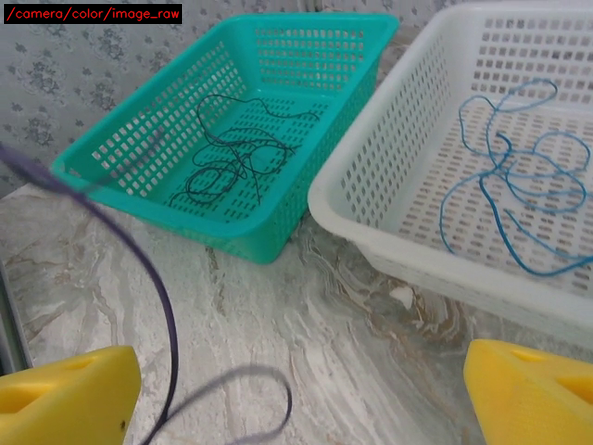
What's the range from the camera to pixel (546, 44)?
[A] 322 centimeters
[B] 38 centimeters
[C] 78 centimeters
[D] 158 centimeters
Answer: [B] 38 centimeters
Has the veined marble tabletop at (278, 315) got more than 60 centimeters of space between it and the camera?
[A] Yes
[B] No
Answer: [B] No
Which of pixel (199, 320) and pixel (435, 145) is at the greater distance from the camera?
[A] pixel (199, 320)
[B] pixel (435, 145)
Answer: [B] pixel (435, 145)
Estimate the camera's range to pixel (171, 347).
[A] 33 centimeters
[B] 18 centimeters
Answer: [A] 33 centimeters
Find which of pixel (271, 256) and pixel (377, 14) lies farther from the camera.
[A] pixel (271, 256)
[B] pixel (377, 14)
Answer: [B] pixel (377, 14)
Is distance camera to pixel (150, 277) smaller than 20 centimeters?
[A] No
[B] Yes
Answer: [A] No
